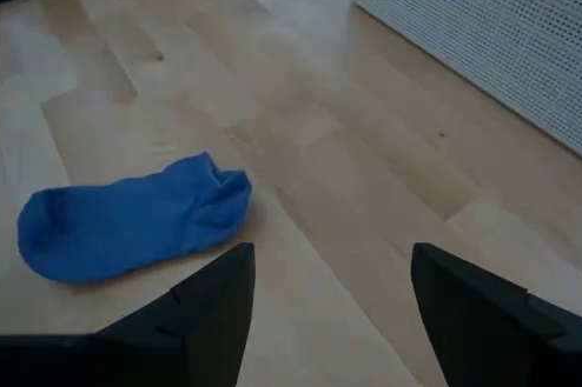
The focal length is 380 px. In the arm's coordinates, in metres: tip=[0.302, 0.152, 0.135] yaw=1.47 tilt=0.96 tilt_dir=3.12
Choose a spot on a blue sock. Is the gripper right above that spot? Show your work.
Blue sock: pixel (98, 231)
Going straight down, the gripper lands at: (339, 356)
Offset right in the picture ≈ -0.171 m
Offset up in the picture ≈ 0.086 m
Picture right, in the arm's axes = (cos(yaw), sin(yaw)) = (cos(1.47), sin(1.47)) = (0.101, 0.995)
Picture up, in the arm's axes = (-sin(yaw), cos(yaw)) = (-0.995, 0.101)
Move = offset right × picture right + offset up × picture up = -0.171 × (0.101, 0.995) + 0.086 × (-0.995, 0.101) = (-0.103, -0.161) m
Goal = tip + move = (0.302, 0.152) + (-0.103, -0.161) = (0.199, -0.009) m
Distance to move = √((-0.103)² + (-0.161)²) = 0.191 m
Lined up (within 0.02 m)? 0.191 ≥ 0.02, so no
